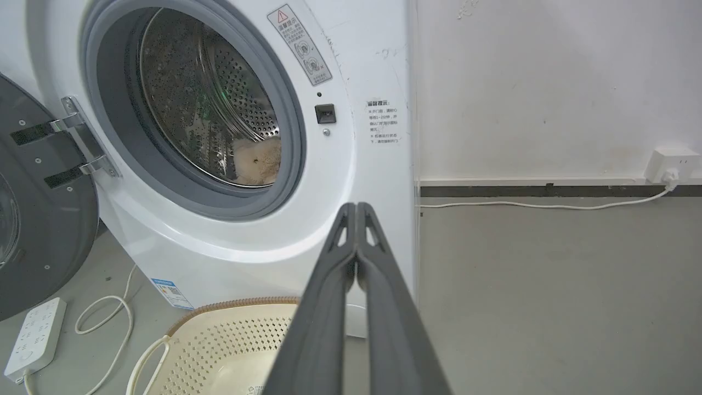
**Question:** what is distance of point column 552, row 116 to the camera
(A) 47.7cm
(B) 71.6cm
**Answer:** B

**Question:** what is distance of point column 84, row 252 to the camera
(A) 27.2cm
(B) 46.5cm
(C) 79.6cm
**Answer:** B

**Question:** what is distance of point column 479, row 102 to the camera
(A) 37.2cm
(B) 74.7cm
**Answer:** B

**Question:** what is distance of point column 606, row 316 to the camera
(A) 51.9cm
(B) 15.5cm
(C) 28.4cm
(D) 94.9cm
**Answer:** A

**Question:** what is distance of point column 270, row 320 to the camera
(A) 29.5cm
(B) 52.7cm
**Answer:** B

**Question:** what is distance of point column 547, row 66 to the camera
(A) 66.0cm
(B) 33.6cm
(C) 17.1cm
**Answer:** A

